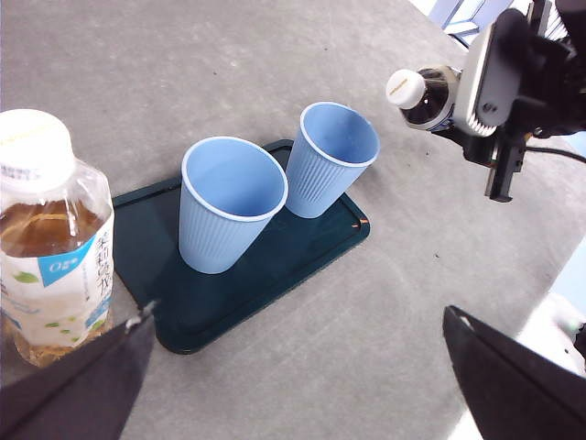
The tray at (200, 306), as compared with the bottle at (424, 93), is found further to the left in the image.
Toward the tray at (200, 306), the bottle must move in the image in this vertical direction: down.
